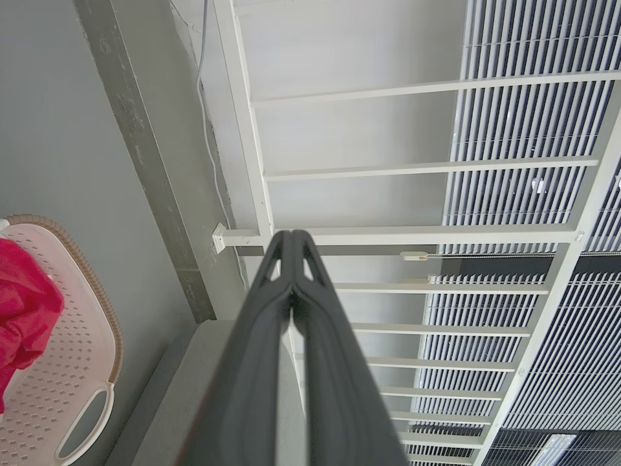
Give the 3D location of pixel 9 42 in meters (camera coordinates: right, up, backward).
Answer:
(-0.445, 0.283, -0.398)

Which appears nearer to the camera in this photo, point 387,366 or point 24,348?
point 24,348

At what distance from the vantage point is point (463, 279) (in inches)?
42.05

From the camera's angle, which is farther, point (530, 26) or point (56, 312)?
point (530, 26)

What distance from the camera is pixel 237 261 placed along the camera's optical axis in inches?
45.80

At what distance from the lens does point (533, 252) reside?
100.1cm

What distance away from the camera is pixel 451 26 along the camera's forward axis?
82.0 centimetres

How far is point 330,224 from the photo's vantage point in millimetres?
1173

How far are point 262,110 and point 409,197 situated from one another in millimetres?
563

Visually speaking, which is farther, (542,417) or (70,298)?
(542,417)

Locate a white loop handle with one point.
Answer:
[86,421]

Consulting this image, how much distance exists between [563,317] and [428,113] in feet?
2.695

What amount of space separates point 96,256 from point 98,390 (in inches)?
10.37

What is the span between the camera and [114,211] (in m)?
0.622

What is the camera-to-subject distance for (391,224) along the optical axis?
3.796 feet

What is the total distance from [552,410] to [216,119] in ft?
5.812

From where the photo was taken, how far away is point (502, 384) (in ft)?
3.755

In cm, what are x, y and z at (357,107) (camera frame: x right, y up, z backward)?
(13.9, 37.5, -94.8)
